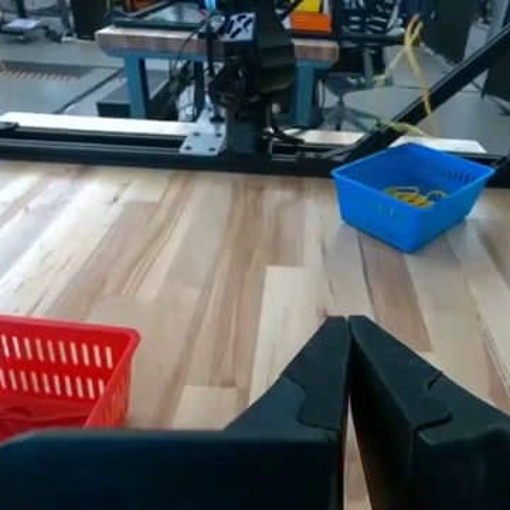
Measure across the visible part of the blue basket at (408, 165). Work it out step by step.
Physical span ≈ 15.0 cm
Edge pixels: (333, 171), (465, 215)
Span in pixels = √((465 - 333)² + (215 - 171)²) = 139 px
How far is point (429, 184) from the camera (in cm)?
55.3
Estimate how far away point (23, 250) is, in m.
0.421
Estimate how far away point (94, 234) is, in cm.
45.0
